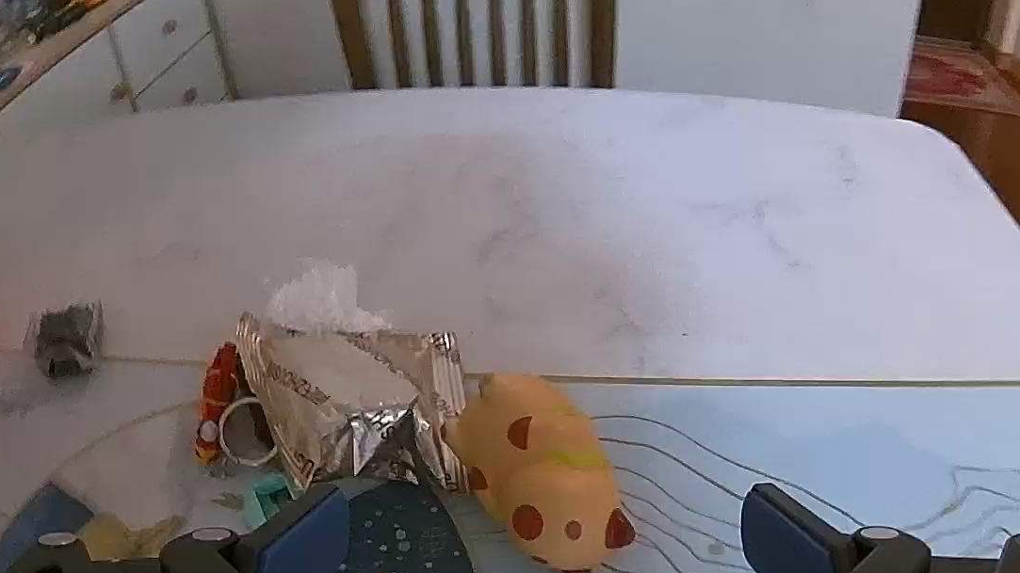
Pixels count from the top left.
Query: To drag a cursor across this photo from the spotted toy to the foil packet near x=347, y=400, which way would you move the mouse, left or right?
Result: left
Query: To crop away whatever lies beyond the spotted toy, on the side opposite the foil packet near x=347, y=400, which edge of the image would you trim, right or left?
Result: right
